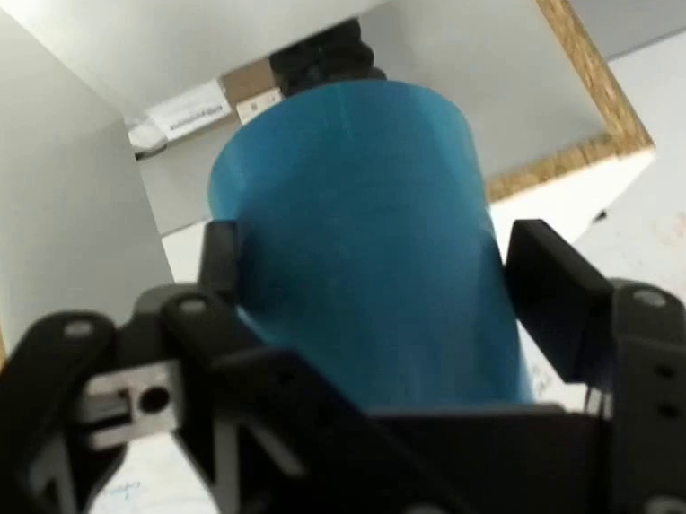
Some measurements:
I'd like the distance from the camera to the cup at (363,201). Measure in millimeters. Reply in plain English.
Around 149 mm.

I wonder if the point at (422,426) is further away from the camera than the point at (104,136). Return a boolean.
false

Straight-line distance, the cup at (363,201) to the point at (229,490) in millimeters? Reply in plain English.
Estimated: 73 mm.

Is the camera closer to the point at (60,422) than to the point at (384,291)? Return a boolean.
true

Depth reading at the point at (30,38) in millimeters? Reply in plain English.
The depth is 457 mm.

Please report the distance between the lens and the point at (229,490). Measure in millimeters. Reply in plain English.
Somewhere near 98 mm.

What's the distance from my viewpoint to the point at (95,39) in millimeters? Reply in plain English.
Roughly 491 mm from the viewpoint.

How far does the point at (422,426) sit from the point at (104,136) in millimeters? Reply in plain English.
Roughly 484 mm in a straight line.

